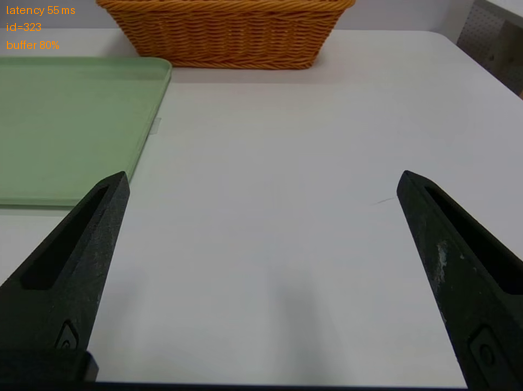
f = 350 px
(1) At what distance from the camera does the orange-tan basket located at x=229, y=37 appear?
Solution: about 414 millimeters
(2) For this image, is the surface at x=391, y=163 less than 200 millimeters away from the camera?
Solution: nope
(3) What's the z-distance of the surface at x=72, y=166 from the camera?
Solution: about 288 millimeters
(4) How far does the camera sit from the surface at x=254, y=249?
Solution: about 238 millimeters
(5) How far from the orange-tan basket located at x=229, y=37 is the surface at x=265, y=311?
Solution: about 331 millimeters
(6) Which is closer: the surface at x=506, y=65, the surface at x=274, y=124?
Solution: the surface at x=274, y=124
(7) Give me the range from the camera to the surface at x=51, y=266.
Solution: about 79 millimeters
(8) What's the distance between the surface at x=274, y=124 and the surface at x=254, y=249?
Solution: about 161 millimeters
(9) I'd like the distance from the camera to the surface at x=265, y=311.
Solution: about 205 millimeters
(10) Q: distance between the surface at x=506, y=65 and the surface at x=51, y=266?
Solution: about 1043 millimeters
